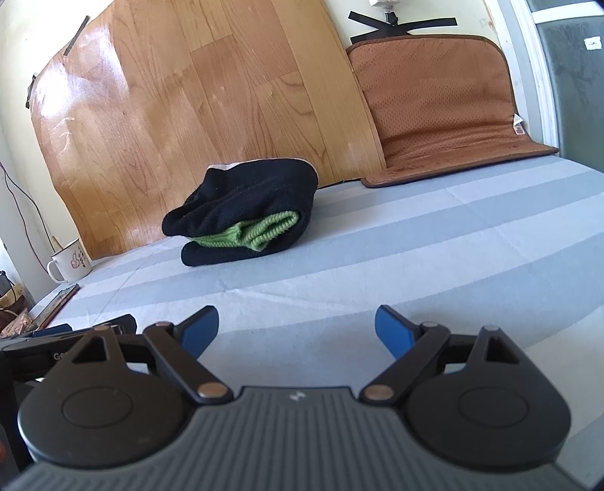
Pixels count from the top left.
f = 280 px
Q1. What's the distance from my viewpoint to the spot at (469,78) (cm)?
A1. 37.5cm

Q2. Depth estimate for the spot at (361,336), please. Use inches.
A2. 6.6in

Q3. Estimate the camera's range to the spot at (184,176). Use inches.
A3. 19.1in

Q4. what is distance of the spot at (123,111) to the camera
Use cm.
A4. 42.2cm

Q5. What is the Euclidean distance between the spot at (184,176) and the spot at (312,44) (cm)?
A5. 33.0cm

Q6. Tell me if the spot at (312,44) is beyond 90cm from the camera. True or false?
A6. False

